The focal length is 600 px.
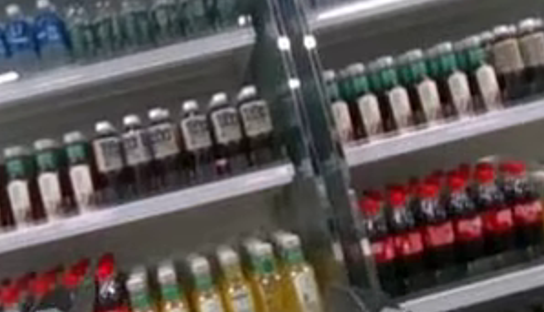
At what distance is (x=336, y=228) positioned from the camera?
1.310 meters

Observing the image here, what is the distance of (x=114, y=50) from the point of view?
1422 millimetres

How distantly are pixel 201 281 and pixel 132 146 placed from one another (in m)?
0.344

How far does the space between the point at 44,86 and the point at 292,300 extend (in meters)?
0.754

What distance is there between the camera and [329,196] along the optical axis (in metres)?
1.325

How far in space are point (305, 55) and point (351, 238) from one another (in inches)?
15.76

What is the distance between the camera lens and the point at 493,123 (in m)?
1.487

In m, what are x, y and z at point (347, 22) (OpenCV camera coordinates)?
(0.178, -0.326, 1.523)

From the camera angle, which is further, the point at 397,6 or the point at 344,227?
the point at 397,6

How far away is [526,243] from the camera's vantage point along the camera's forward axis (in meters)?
1.496

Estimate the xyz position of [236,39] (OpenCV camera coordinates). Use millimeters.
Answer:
(-91, -283, 1463)

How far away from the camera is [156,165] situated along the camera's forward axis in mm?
1376

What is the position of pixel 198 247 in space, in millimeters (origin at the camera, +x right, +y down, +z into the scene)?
(-206, 248, 1634)

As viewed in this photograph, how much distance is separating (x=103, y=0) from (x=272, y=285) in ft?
2.596

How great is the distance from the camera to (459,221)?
1455mm

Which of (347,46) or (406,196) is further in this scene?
(347,46)

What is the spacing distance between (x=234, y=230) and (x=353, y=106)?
47.3cm

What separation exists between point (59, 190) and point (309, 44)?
64.5 cm

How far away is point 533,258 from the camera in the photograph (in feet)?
4.906

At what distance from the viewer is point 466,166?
1.692 metres

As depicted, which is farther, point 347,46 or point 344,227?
point 347,46
